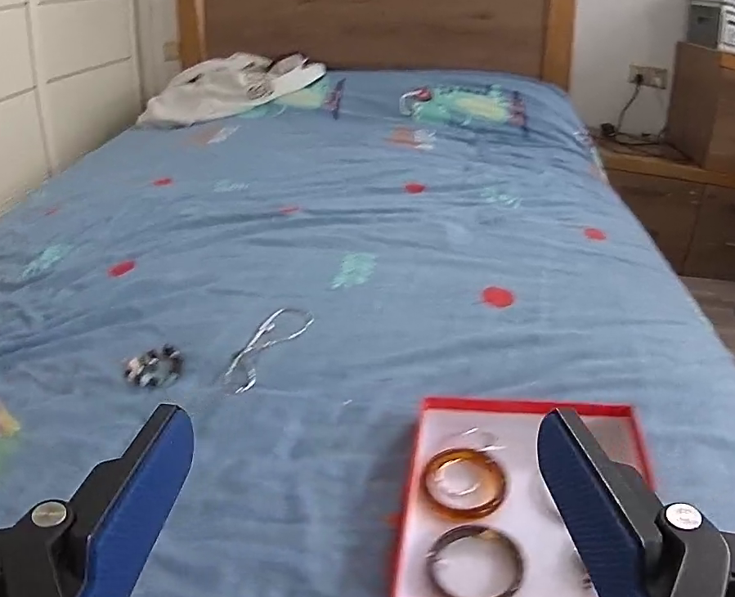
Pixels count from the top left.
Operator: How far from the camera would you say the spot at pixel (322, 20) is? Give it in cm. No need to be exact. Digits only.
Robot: 170
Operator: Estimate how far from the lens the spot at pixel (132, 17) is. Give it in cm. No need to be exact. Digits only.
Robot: 181
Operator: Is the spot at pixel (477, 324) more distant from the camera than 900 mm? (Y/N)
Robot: N
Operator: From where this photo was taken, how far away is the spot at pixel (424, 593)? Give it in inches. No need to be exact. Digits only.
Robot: 13
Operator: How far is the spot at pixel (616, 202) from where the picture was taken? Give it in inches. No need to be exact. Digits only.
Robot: 40
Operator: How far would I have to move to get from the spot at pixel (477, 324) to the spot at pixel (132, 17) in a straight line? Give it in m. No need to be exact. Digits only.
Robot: 2.12
